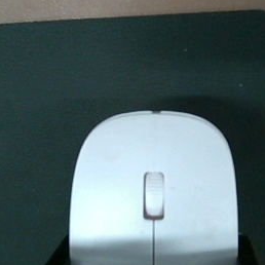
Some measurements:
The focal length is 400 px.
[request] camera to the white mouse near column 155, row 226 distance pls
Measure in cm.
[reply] 13.1cm
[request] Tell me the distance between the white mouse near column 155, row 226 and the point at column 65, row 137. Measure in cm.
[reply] 8.3cm
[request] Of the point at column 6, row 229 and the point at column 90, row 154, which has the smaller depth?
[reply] the point at column 90, row 154
